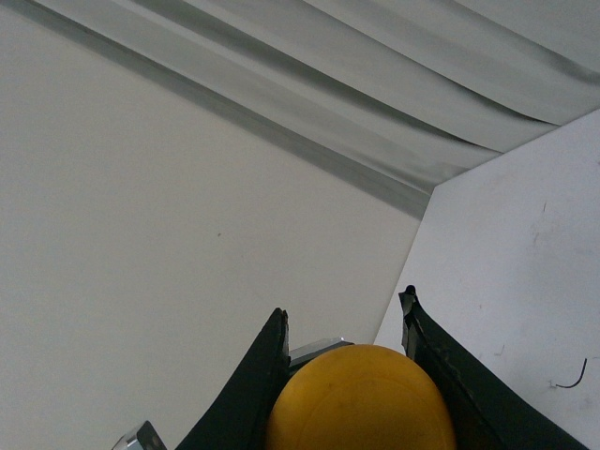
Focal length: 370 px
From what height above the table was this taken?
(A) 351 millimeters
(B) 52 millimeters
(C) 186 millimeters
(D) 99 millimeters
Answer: A
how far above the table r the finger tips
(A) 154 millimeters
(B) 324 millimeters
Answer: B
